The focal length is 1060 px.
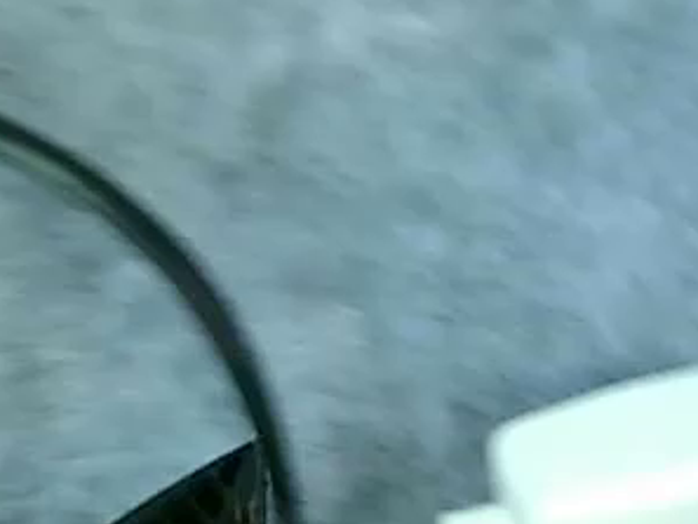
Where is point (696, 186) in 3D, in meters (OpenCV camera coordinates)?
(0.039, -0.008, 0.122)

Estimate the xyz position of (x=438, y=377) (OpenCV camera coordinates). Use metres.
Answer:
(0.011, 0.014, 0.132)

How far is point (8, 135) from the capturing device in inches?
5.04

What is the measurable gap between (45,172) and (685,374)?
7.9 centimetres

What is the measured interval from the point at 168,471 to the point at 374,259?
0.137 ft

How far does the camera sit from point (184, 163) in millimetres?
127

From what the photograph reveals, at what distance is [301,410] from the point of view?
0.446 ft

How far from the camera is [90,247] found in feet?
0.432

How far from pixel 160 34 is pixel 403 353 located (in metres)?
0.048

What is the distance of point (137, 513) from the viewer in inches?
4.25

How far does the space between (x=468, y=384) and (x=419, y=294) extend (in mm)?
13

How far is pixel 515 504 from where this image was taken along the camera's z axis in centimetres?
11.8

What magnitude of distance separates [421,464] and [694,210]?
0.046 meters

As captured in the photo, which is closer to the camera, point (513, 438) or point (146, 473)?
point (513, 438)

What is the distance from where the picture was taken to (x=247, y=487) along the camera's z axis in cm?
11.9

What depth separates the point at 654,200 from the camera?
12.3 cm

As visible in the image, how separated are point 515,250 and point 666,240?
17 mm

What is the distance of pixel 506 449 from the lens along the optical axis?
12.0 centimetres

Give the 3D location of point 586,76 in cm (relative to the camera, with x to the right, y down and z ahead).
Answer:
(2.6, -2.0, 11.9)
